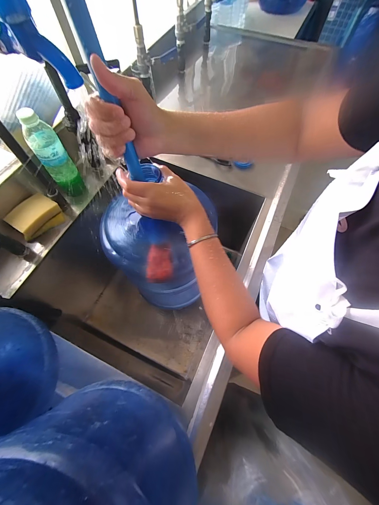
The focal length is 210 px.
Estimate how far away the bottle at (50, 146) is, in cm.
48.8
